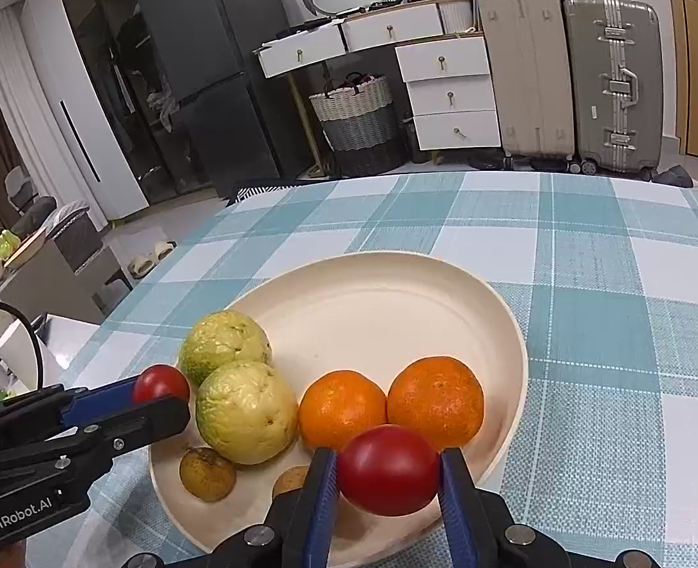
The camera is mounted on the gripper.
(1) Give me the depth of the spot at [198, 540]. Use meters.
Solution: 0.13
(2) What is the depth value of the spot at [328, 140], in meters?
Solution: 2.23
(3) Estimate depth: the spot at [468, 46]. Use meters.
Solution: 1.65
(4) What depth would a depth sensor at the camera report for the spot at [165, 183], in meters?
Solution: 3.06
(5) the spot at [649, 73] vs the spot at [455, 530], which is further away
Solution: spot at [649, 73]
(6) I need the actual distance from the spot at [234, 322] to the spot at [649, 73], not the on-screen one. Use meters.
Solution: 2.06
(7) Could you work out the distance between the spot at [328, 140] and the spot at [165, 183], in meters?
Solution: 1.65
